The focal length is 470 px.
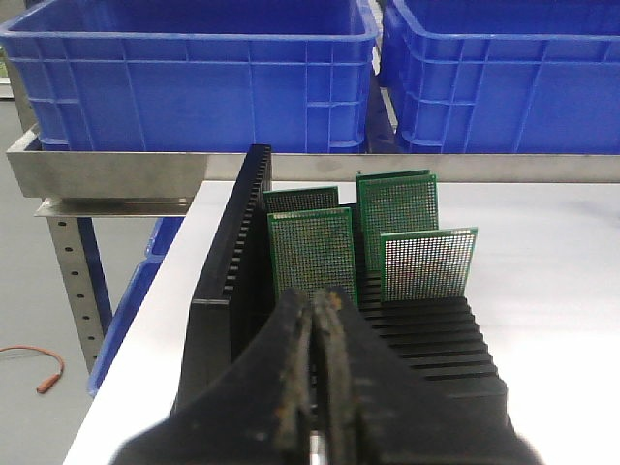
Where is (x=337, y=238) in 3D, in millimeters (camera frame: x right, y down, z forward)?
(19, 20, 340)

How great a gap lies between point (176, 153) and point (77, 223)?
28.7 cm

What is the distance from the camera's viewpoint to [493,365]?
11.41 inches

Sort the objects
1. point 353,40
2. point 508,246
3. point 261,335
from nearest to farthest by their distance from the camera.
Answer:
point 261,335 < point 508,246 < point 353,40

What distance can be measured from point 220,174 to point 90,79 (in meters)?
0.182

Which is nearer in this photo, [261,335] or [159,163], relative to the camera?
[261,335]

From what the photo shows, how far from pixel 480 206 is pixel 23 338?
4.619 ft

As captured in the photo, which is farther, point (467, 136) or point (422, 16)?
point (422, 16)

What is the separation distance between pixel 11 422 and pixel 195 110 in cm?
105.2

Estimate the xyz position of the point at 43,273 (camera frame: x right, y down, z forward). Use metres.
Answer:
(-0.953, 0.223, 1.706)

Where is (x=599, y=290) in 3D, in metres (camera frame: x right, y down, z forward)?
(0.250, 0.069, 0.415)

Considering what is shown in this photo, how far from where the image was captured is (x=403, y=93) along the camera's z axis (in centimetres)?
61.1

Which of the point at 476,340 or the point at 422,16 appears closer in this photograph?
the point at 476,340

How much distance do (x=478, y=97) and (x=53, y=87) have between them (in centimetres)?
49.3

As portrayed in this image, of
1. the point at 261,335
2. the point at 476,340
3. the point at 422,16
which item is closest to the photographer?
the point at 261,335

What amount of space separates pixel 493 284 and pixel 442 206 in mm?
149

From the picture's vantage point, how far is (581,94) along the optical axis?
0.565m

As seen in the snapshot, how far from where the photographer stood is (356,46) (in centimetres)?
52.4

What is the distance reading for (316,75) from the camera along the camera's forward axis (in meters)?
0.545

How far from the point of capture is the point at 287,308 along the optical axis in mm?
111

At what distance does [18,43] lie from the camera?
0.521 m

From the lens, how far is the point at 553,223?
1.704ft

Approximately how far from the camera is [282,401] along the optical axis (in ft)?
0.230
